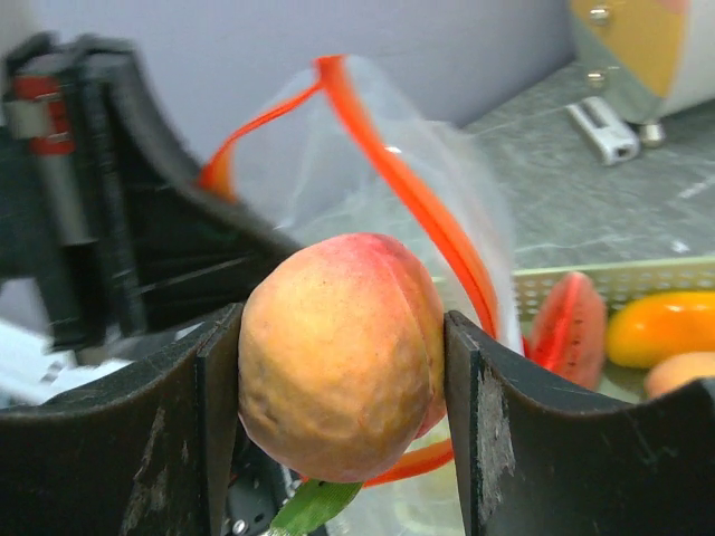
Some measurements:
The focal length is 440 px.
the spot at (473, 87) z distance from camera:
640 millimeters
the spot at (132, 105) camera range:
128 millimeters
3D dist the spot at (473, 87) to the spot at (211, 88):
366 millimeters
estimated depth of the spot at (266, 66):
513 millimeters
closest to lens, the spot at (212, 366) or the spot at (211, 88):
the spot at (212, 366)
